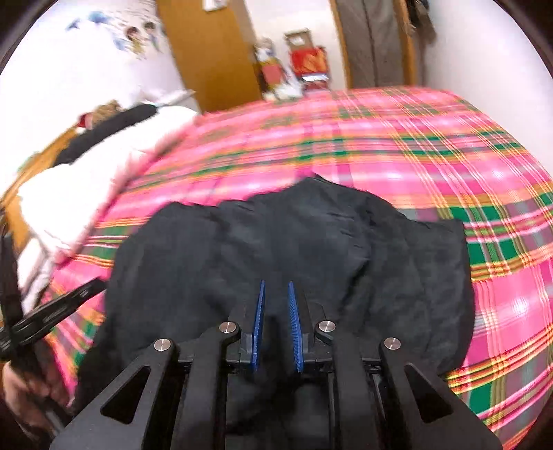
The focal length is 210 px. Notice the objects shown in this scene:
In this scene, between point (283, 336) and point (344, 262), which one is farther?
point (344, 262)

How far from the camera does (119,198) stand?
0.62 metres

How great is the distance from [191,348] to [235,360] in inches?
0.72

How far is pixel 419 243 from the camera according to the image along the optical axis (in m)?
0.16

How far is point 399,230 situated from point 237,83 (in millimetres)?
2262

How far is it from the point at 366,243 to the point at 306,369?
0.12 metres

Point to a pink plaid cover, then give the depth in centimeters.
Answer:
(449, 155), 33.3 centimeters

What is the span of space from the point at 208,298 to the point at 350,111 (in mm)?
721

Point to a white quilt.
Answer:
(86, 194)

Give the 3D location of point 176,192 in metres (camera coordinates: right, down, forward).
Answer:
(-0.251, -0.101, 0.498)

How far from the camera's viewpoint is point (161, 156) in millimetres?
783

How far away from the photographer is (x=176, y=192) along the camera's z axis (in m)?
0.50

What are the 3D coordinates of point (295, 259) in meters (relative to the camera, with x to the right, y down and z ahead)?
(0.016, 0.022, 0.168)

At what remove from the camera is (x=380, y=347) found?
6.4cm

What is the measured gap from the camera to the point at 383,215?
18.7 cm

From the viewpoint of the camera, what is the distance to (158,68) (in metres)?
1.39

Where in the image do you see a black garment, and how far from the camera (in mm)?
(276, 234), 190 mm

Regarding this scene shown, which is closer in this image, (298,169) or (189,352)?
(189,352)

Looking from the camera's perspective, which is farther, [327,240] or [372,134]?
[372,134]

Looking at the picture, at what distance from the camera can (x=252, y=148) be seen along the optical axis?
1.829 feet
